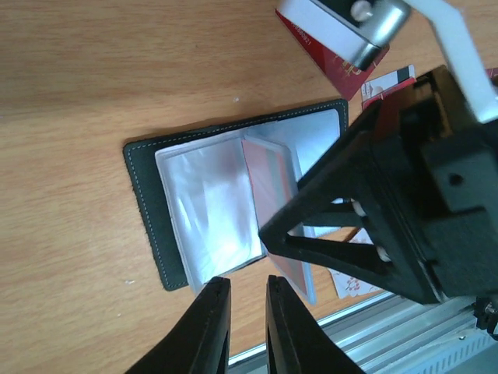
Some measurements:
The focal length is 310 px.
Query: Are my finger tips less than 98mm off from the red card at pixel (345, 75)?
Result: Nope
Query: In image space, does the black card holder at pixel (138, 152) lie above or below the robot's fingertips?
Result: Above
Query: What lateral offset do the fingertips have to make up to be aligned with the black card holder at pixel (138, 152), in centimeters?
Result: Left by 6.5cm
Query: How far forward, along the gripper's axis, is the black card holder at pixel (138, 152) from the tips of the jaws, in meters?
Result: 0.095m
